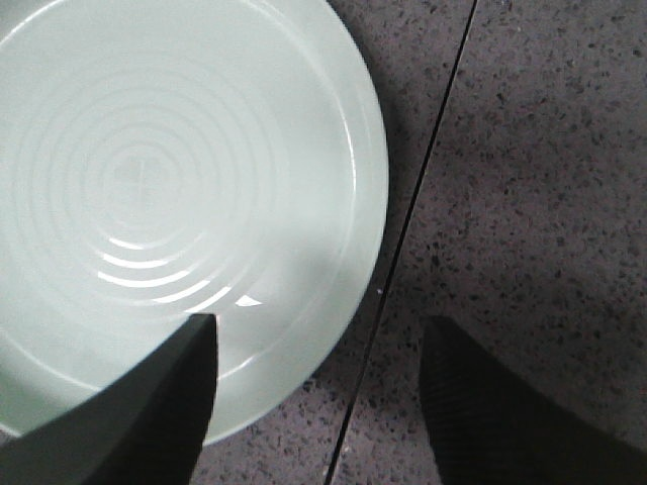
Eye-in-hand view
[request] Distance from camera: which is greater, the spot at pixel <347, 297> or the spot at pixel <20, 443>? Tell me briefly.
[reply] Looks like the spot at pixel <347, 297>.
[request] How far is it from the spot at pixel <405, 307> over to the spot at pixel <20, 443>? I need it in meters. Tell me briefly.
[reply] About 0.134 m apart.
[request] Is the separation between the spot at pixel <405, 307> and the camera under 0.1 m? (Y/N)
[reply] N
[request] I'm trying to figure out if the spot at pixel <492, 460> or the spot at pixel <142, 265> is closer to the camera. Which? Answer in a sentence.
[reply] The closer one is the spot at pixel <492, 460>.
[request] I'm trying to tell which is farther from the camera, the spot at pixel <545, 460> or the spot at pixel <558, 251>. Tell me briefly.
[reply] Farther: the spot at pixel <558, 251>
